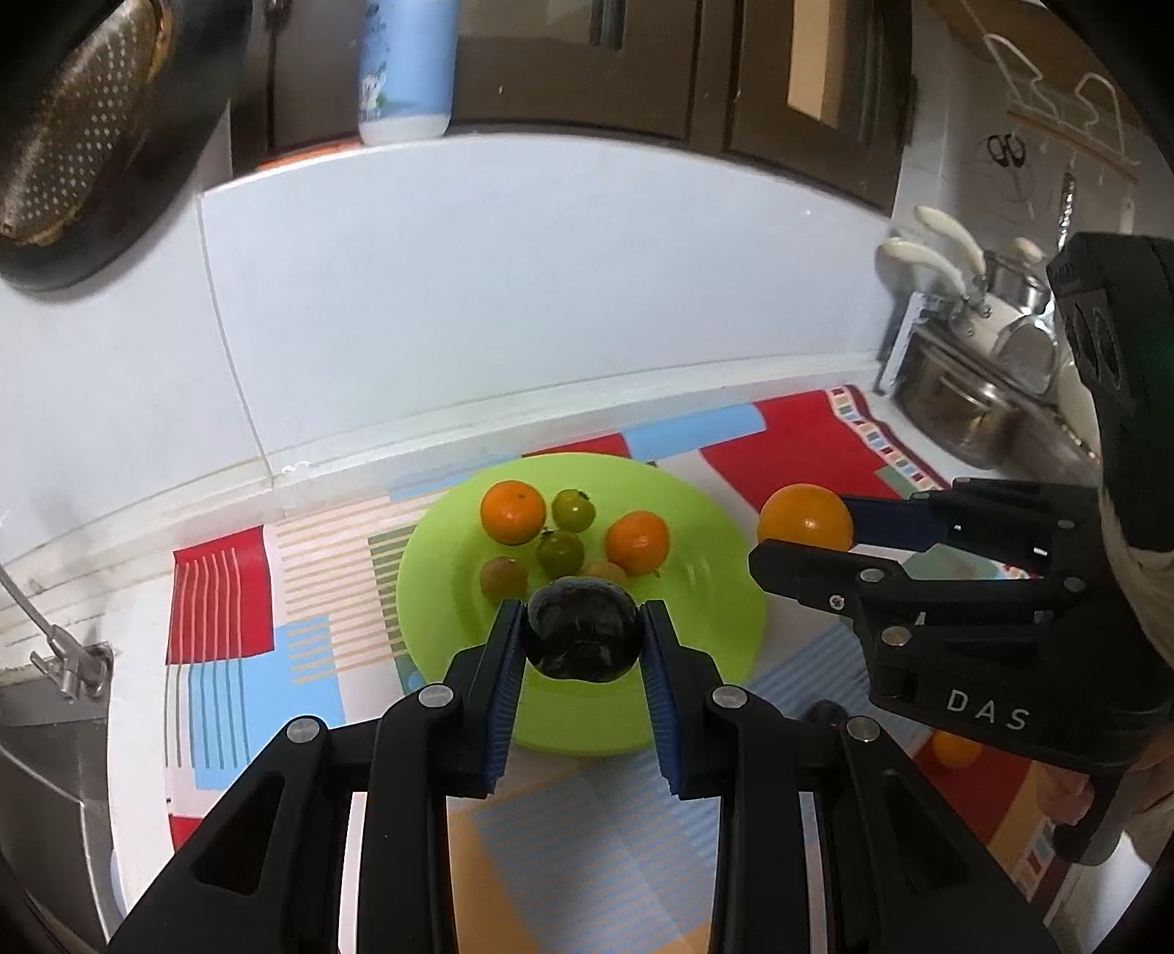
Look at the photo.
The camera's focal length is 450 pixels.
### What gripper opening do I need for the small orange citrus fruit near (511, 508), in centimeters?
4.1 cm

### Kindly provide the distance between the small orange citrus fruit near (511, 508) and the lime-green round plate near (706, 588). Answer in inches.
5.1 in

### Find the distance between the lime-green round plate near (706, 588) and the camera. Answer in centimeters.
26.5 cm

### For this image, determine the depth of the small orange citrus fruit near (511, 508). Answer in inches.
10.6 in

